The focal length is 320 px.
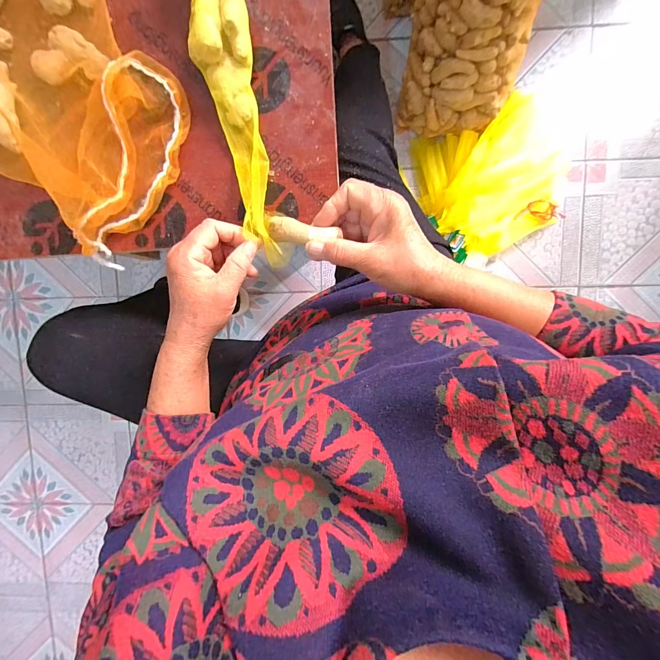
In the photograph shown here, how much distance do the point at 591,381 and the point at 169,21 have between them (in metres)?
0.537

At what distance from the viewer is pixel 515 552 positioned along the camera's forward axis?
13.3 cm

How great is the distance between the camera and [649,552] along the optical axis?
0.386ft

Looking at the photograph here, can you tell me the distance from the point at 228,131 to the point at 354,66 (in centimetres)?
44.4

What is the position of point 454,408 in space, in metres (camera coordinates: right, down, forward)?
(0.058, 0.037, 0.151)

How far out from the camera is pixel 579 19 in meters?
0.785

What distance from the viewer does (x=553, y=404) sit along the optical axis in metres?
0.138

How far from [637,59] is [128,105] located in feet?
3.855

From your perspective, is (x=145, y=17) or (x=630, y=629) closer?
(x=630, y=629)

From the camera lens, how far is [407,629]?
12.0 cm

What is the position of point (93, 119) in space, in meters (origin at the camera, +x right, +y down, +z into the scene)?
(-0.275, -0.244, 0.373)

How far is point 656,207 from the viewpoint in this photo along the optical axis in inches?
32.35

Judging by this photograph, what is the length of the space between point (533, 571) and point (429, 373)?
0.286 feet

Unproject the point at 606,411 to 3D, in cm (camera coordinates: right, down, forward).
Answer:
(11.5, 3.4, 13.4)

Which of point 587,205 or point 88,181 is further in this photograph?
point 587,205

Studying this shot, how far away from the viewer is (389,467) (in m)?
0.157

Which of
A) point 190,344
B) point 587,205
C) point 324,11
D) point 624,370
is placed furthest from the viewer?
point 587,205

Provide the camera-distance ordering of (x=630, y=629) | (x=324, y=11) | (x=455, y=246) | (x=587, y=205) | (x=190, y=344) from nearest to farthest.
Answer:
(x=630, y=629) → (x=190, y=344) → (x=324, y=11) → (x=455, y=246) → (x=587, y=205)

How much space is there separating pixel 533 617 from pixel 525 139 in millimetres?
977

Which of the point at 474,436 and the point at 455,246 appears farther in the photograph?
the point at 455,246

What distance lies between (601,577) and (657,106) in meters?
1.177

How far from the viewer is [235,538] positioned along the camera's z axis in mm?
179

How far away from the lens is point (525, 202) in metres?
0.782
